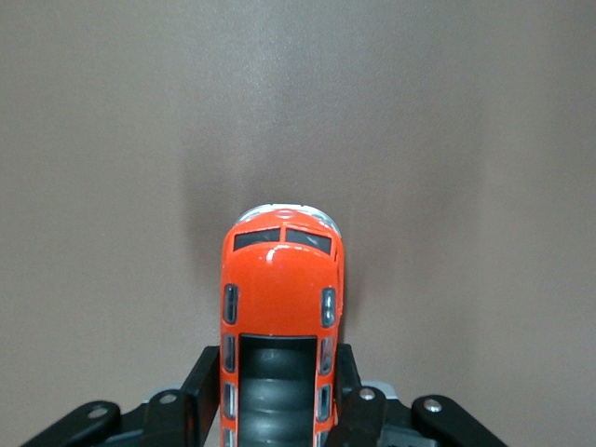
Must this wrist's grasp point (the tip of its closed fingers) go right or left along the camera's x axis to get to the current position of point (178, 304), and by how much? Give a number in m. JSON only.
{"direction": "left", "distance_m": 0.050}

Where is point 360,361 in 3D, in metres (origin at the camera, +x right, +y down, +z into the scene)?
(0.030, 0.066, 0.178)

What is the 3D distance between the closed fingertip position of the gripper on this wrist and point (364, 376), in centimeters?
4.6

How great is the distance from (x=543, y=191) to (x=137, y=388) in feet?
0.72

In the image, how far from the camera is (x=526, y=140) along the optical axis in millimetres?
166

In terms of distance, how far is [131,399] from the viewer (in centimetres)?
18.2

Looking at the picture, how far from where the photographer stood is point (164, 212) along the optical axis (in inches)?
6.81

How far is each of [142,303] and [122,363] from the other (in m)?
0.03

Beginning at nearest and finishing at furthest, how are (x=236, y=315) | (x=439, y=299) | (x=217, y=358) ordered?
(x=236, y=315) < (x=217, y=358) < (x=439, y=299)

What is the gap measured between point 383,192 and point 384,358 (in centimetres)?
8.2

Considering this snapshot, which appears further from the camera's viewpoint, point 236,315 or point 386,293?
point 386,293

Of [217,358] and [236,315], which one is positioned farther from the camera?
[217,358]

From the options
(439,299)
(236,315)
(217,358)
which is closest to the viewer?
(236,315)

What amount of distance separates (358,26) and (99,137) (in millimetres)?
131

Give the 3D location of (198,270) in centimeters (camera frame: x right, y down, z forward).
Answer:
(-5.0, 2.1, 17.5)

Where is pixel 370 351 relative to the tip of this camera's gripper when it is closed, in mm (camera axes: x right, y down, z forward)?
(44, -1, 13)

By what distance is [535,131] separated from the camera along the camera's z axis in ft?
0.54

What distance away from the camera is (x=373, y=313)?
0.17 meters

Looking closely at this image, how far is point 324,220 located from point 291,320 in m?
0.05

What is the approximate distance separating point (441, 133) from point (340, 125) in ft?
0.15

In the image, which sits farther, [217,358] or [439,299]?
[439,299]

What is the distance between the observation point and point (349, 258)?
173 mm

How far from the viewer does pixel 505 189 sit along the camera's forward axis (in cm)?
16.8

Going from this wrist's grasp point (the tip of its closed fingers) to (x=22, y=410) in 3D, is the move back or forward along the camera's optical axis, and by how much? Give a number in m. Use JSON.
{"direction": "forward", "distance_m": 0.020}

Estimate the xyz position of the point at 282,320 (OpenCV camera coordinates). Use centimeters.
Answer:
(-0.6, 3.3, 12.7)

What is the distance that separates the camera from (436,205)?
0.17 m

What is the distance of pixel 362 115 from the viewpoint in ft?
0.55
